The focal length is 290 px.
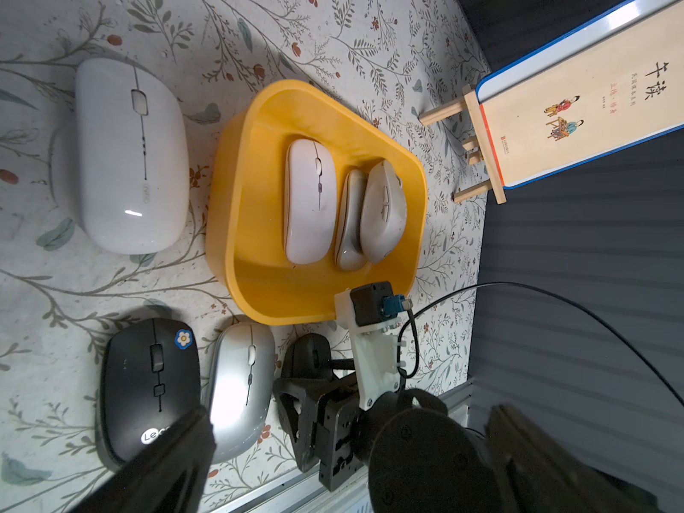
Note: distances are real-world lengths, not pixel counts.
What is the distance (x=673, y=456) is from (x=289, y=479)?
682 mm

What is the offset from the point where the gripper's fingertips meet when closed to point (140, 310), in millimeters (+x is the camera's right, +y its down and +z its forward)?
(-142, -15, 108)

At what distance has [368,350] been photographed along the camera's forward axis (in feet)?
0.779

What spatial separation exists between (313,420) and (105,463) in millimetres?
137

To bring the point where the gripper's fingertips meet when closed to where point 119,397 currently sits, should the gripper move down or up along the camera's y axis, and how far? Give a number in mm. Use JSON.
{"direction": "down", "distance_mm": 30}

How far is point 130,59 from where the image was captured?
0.623ft

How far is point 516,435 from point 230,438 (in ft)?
0.750

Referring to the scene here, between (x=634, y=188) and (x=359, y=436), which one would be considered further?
(x=634, y=188)

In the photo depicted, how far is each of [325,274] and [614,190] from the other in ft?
2.212

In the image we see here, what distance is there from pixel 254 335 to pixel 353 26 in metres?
0.338

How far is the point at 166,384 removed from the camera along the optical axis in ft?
0.633

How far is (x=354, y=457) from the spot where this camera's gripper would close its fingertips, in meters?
0.165

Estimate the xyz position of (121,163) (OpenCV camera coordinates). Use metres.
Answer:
(-0.125, -0.049, 0.165)

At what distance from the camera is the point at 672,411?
0.505 metres

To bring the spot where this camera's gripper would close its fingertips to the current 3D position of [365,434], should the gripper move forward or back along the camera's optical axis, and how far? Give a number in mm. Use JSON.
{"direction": "forward", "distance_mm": 120}

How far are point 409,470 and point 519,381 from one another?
698mm

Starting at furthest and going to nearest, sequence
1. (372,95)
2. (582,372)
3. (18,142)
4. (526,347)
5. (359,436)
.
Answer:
(526,347), (582,372), (372,95), (359,436), (18,142)

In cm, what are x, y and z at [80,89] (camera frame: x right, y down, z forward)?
(-14.2, -8.5, 15.9)

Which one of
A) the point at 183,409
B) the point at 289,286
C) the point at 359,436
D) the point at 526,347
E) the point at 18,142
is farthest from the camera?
the point at 526,347

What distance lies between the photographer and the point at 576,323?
24.08 inches

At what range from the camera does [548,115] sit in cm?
40.8

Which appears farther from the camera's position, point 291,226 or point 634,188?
point 634,188

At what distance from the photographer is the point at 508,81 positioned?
38.7 cm

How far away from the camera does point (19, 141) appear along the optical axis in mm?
158

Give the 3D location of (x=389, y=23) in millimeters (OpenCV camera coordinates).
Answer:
(64, -292, 382)

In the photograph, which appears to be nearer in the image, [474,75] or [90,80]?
[90,80]

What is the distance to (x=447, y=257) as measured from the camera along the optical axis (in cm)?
56.8
